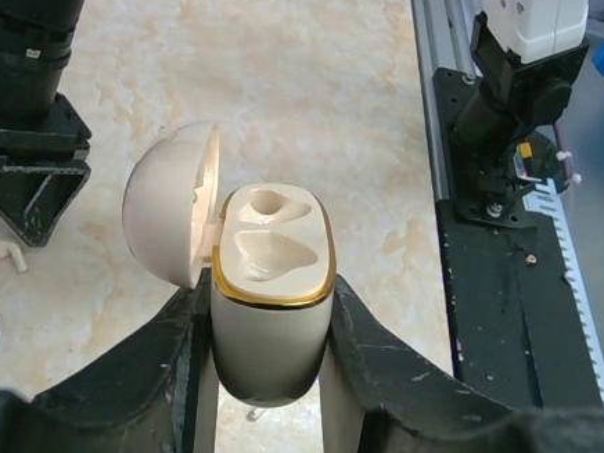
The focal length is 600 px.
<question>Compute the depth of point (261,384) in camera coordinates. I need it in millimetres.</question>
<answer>108 millimetres</answer>
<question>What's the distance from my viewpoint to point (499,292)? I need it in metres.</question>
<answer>0.503 metres</answer>
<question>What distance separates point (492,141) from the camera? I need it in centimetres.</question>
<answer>55.3 centimetres</answer>
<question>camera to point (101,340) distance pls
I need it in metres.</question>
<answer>0.386 metres</answer>
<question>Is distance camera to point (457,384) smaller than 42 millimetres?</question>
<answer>No</answer>
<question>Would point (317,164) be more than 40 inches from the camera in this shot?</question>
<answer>No</answer>
